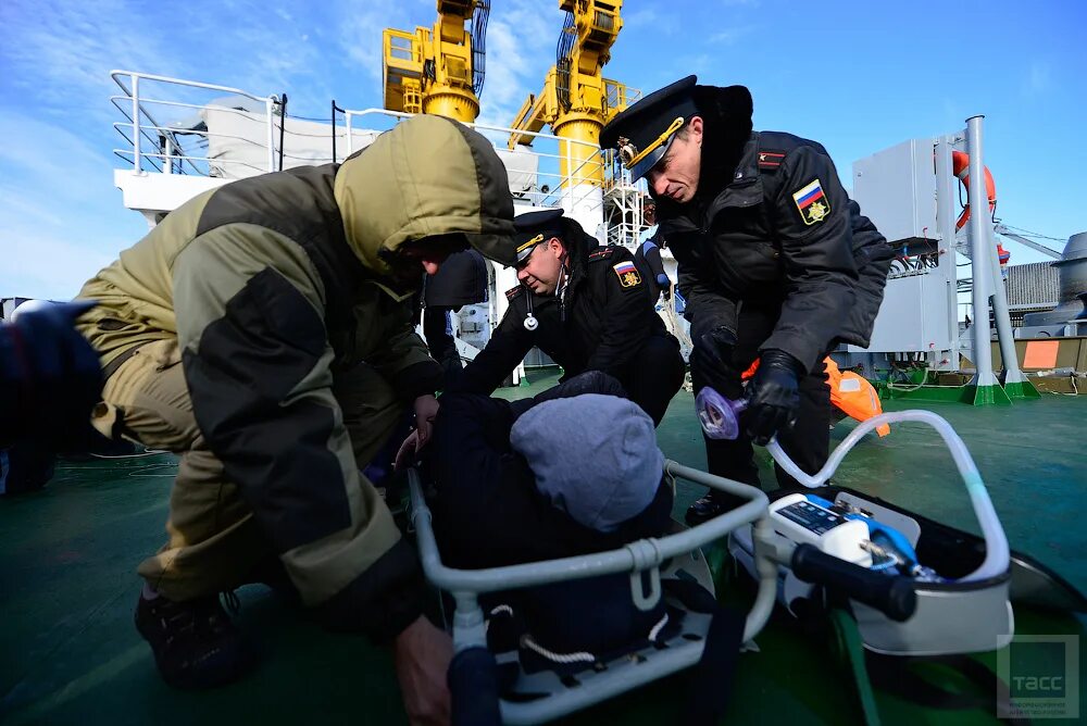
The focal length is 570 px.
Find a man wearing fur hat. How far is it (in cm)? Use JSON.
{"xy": [757, 262], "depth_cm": 180.1}
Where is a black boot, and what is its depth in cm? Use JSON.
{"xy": [194, 641], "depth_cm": 118.9}
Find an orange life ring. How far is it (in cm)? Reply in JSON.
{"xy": [964, 177], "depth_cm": 426.1}
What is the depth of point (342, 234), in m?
1.256
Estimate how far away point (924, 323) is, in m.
4.211
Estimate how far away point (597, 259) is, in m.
2.528
